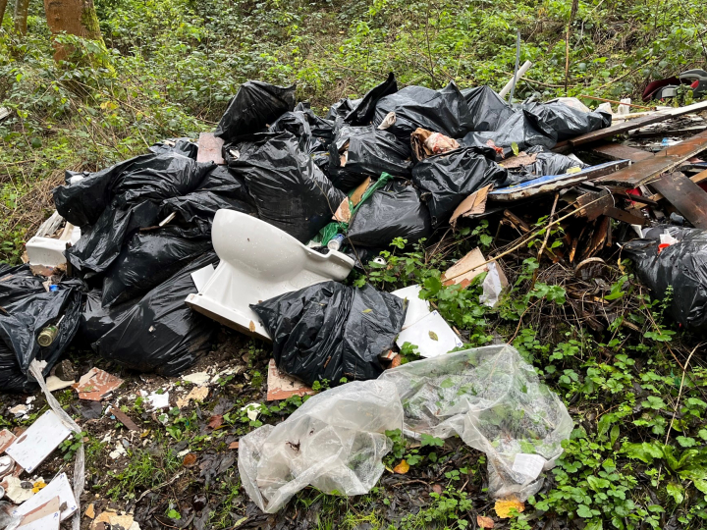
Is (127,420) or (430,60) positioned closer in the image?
(127,420)

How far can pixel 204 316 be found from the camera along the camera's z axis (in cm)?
262

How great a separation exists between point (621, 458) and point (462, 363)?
681 mm

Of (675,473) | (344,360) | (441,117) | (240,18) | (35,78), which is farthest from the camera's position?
(240,18)

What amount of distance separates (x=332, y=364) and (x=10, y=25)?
19.3 ft

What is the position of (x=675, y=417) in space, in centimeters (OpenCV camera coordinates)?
(125, 59, 188)

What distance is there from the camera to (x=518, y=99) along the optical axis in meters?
4.59

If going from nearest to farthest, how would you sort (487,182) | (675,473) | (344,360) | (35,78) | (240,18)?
(675,473)
(344,360)
(487,182)
(35,78)
(240,18)

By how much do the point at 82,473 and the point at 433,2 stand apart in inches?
250

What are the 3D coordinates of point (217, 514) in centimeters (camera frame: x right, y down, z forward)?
(-52, 96, 189)

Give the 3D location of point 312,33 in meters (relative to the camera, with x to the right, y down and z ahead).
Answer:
(-0.56, -3.17, 6.73)

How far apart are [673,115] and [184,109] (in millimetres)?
4399

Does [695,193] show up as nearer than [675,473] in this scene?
No

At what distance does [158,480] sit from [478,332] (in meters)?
1.55

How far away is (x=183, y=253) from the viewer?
276 cm

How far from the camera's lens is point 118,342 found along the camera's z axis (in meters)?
2.51

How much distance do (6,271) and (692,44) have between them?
222 inches

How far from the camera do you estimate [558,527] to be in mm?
1672

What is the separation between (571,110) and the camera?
337 centimetres

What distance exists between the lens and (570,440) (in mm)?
1855

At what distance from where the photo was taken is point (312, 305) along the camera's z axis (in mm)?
2388

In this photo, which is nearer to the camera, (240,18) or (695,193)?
(695,193)

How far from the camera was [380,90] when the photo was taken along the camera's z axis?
353 centimetres
